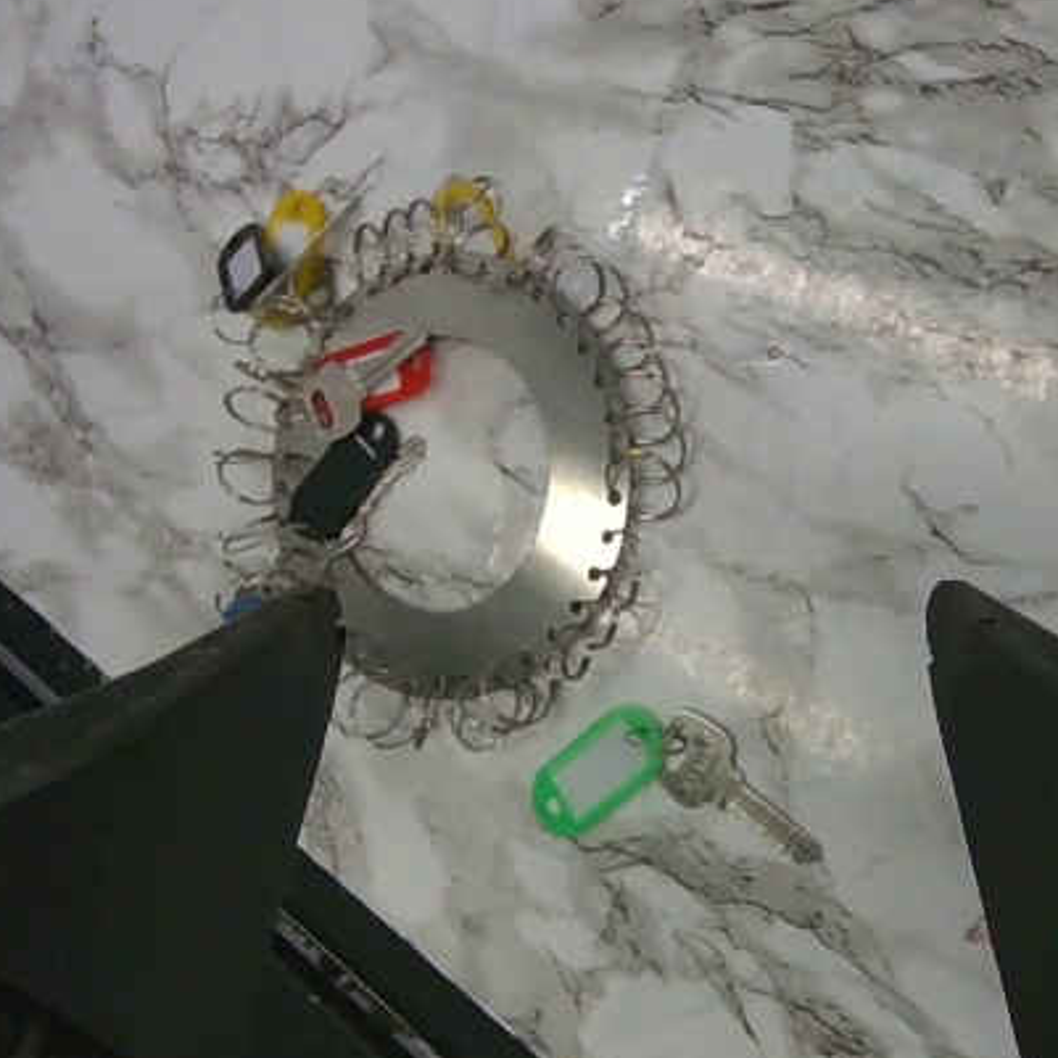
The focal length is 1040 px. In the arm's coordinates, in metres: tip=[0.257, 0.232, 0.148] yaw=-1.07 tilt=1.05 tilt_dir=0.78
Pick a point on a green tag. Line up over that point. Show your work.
Green tag: at (613, 761)
Where the gripper would land: (865, 598)
Offset right in the picture: about -0.073 m
Offset up in the picture: about -0.046 m
Picture right, in the arm's axes = (cos(yaw), sin(yaw)) = (cos(-1.07), sin(-1.07)) = (0.480, -0.877)
Picture up, in the arm's axes = (-sin(yaw), cos(yaw)) = (0.877, 0.480)
Move = offset right * picture right + offset up * picture up = -0.073 * (0.480, -0.877) + (-0.046) * (0.877, 0.480) = (-0.075, 0.042) m
Target = tip + move = (0.257, 0.232) + (-0.075, 0.042) = (0.182, 0.274) m
Distance to move = sqrt((-0.075)^2 + 0.042^2) = 0.086 m
Lined up before the move (within 0.02 m)? 0.086 >= 0.02, so no
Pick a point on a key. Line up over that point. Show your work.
Key: at (700, 774)
Where the gripper would land: (865, 598)
Offset right in the picture: about -0.047 m
Offset up in the picture: about -0.047 m
Picture right, in the arm's axes = (cos(yaw), sin(yaw)) = (cos(-1.07), sin(-1.07)) = (0.480, -0.877)
Picture up, in the arm's axes = (-sin(yaw), cos(yaw)) = (0.877, 0.480)
Move = offset right * picture right + offset up * picture up = -0.047 * (0.480, -0.877) + (-0.047) * (0.877, 0.480) = (-0.064, 0.019) m
Target = tip + move = (0.257, 0.232) + (-0.064, 0.019) = (0.193, 0.251) m
Distance to move = sqrt((-0.064)^2 + 0.019^2) = 0.067 m
Lined up before the move (within 0.02 m)? 0.067 >= 0.02, so no
